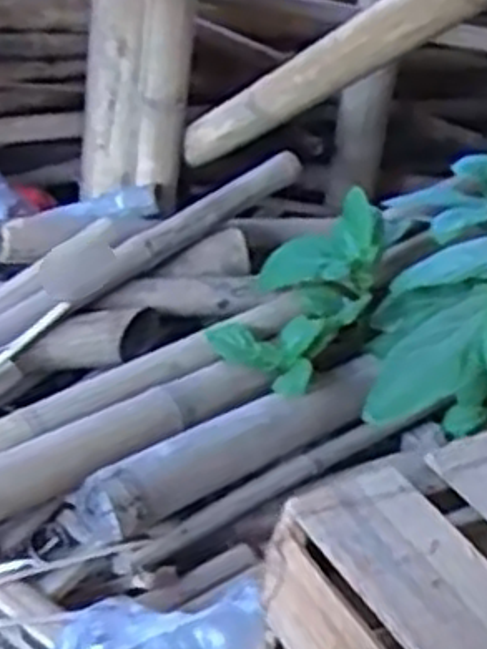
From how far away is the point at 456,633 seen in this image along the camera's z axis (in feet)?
2.048

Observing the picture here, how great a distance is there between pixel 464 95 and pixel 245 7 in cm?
51.0

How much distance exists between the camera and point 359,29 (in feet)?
3.526

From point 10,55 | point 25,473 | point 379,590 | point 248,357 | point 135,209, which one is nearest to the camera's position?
point 379,590

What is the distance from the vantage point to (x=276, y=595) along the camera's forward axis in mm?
730

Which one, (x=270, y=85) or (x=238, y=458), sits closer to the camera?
(x=238, y=458)

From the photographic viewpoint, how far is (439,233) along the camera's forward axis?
1421 mm

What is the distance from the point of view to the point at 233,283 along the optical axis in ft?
4.676

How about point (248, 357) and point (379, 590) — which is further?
point (248, 357)

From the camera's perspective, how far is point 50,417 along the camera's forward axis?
1.163 metres

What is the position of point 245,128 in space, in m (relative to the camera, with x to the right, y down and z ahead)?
(0.002, -0.266, 1.394)

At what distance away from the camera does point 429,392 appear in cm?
118.0

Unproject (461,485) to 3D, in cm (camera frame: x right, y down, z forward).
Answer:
(16.0, 11.9, 74.8)

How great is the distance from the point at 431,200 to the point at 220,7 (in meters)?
0.502

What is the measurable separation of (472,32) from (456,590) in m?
1.443

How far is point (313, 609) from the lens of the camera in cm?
69.8

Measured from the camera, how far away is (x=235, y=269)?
1.440 meters

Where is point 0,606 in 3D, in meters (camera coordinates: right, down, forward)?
(-0.242, 0.282, 1.003)

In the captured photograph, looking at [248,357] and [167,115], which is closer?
[248,357]

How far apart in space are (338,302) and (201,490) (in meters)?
0.343

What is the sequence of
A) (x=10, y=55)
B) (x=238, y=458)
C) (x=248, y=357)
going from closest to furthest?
1. (x=238, y=458)
2. (x=248, y=357)
3. (x=10, y=55)

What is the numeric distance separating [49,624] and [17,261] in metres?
0.588

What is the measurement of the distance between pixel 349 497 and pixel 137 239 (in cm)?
76.6
